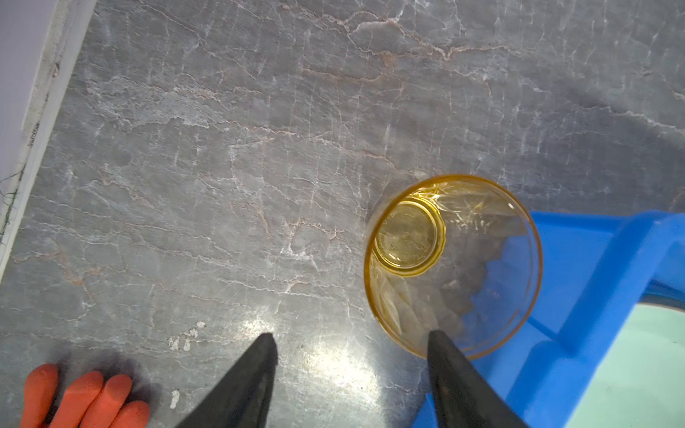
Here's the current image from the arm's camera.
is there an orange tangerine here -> No.
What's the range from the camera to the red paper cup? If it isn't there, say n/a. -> n/a
